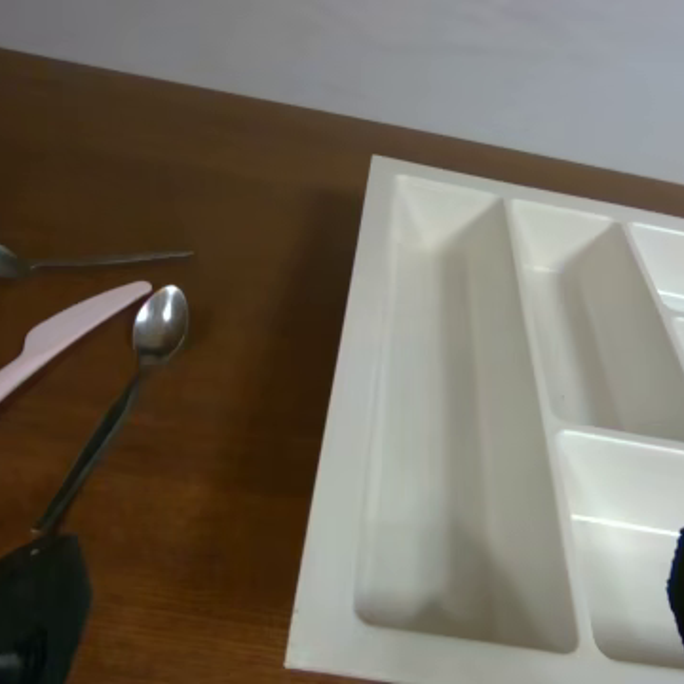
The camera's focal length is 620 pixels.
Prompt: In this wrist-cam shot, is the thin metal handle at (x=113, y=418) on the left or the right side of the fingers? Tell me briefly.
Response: Should be left.

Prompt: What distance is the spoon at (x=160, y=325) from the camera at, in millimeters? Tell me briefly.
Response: 307 mm, roughly.

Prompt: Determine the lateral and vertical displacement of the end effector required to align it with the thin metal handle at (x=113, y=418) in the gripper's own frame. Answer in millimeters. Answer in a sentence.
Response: Move the gripper 122 mm to the left and 81 mm down.

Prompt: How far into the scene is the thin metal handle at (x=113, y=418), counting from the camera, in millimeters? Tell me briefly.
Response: Its depth is about 278 mm.

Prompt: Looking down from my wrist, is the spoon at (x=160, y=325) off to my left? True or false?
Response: true

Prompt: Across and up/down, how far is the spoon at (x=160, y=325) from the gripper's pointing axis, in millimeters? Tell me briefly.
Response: Move 111 mm to the left and 55 mm down.

